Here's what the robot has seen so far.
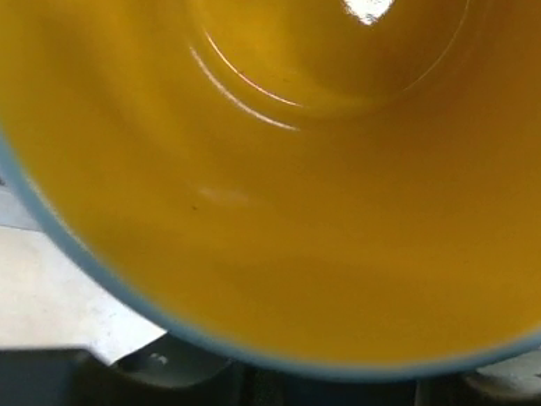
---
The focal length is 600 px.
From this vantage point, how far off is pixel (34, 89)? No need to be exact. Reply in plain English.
81 mm from the camera.
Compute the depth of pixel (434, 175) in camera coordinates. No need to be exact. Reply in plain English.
Around 108 mm.
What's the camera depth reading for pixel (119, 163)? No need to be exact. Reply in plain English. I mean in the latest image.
Estimated at 91 mm.
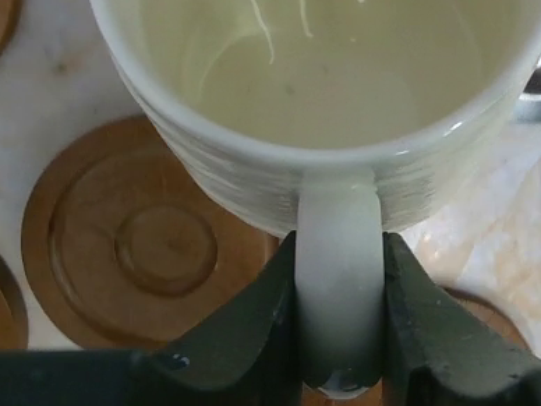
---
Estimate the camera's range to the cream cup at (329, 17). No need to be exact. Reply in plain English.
Close to 175 mm.
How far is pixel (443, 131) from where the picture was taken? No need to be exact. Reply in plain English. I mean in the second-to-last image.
Approximately 121 mm.
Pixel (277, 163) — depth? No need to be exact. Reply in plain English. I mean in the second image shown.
116 mm or so.
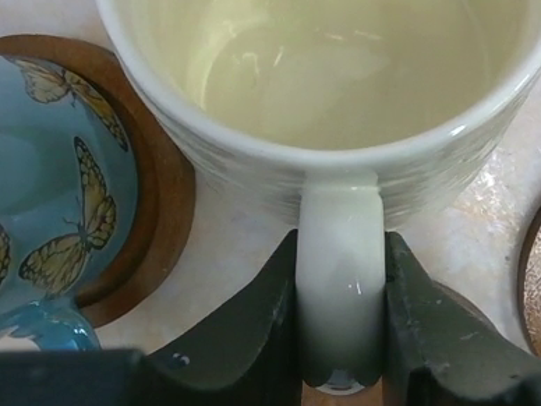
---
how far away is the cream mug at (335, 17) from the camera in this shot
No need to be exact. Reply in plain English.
It's 174 mm away.
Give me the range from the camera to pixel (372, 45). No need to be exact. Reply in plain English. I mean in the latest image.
Maybe 174 mm.
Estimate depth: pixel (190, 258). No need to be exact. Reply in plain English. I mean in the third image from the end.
It's 83 mm away.
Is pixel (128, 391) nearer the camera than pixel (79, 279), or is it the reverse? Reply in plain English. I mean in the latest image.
The nearer one is pixel (128, 391).
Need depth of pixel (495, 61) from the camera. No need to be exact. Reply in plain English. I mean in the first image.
Pixel (495, 61) sits about 123 mm away.
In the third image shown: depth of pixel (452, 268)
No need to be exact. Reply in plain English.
Maybe 213 mm.
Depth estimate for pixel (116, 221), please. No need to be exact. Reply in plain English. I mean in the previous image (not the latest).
It's about 248 mm away.
